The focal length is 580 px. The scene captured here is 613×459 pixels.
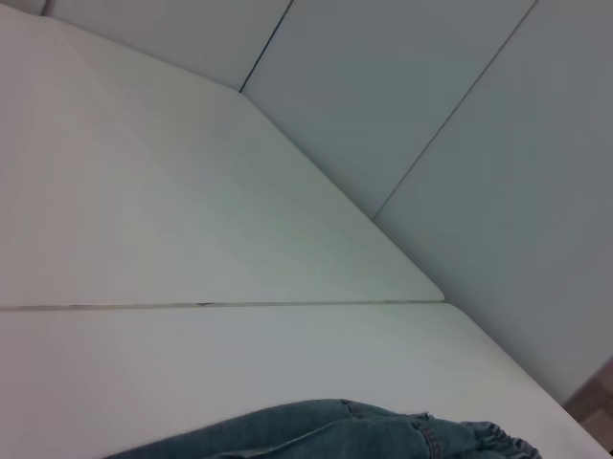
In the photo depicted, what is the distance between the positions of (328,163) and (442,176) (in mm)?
216

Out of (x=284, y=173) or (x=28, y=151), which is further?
(x=284, y=173)

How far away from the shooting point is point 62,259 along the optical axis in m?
0.41

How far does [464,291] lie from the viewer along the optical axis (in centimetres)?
85.1

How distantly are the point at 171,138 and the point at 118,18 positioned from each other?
0.30 m

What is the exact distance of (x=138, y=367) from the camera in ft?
1.20

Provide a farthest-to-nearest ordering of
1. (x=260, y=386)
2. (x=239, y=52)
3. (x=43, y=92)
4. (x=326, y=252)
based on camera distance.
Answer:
(x=239, y=52), (x=326, y=252), (x=43, y=92), (x=260, y=386)

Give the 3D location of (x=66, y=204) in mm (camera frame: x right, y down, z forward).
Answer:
(-187, -23, 471)

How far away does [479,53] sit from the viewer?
87.2 centimetres

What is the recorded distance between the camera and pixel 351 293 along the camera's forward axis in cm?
64.8

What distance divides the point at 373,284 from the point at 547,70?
0.40m

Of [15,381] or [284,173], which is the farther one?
[284,173]

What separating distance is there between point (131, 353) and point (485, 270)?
1.950ft

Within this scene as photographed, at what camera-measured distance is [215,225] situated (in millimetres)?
592

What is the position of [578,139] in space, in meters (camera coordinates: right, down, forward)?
(0.368, -0.124, 0.780)

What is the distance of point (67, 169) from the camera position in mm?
518

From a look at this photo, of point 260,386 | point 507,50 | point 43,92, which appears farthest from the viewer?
point 507,50

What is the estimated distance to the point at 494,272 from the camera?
0.83 m

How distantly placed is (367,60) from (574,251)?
0.46m

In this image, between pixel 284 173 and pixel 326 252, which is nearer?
pixel 326 252

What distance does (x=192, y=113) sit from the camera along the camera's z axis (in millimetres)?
864

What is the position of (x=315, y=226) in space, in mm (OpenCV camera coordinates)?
(20, -8, 762)

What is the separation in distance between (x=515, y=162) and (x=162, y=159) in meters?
0.49
